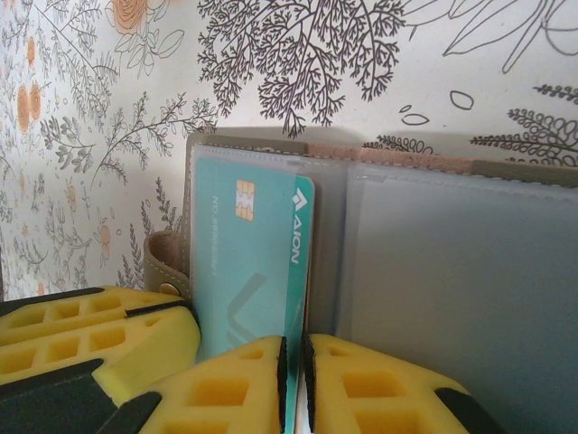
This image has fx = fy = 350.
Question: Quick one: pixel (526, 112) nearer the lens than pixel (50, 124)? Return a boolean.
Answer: true

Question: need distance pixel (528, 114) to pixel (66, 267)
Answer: 11.5 inches

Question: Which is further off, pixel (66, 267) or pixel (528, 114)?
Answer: pixel (66, 267)

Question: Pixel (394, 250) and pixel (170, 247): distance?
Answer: 4.2 inches

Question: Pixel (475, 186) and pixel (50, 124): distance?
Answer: 11.6 inches

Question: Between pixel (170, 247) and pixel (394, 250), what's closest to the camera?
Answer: pixel (394, 250)

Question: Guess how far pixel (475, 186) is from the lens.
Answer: 2.7 inches

